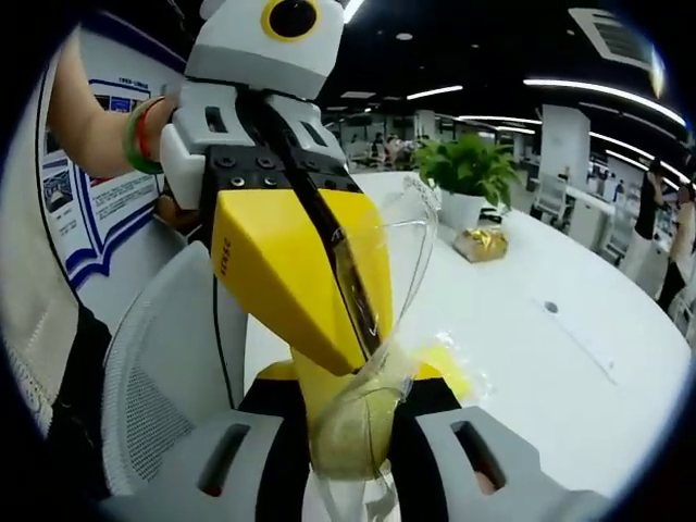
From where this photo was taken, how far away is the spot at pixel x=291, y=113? 8.9 cm
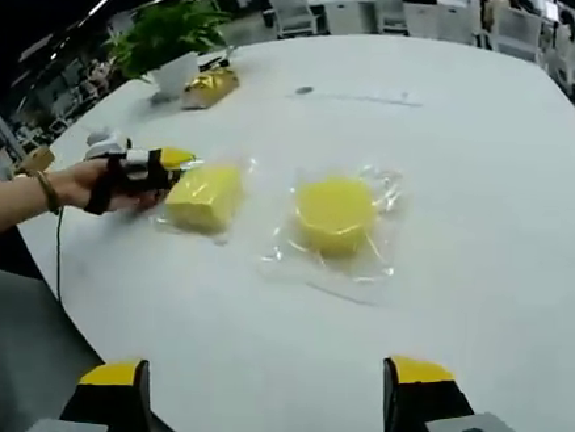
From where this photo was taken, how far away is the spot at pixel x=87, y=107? 383.6 cm
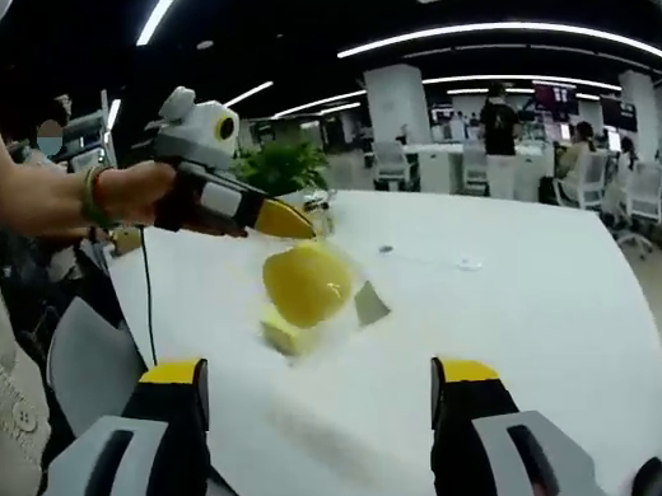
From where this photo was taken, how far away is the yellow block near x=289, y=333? 38.4 cm
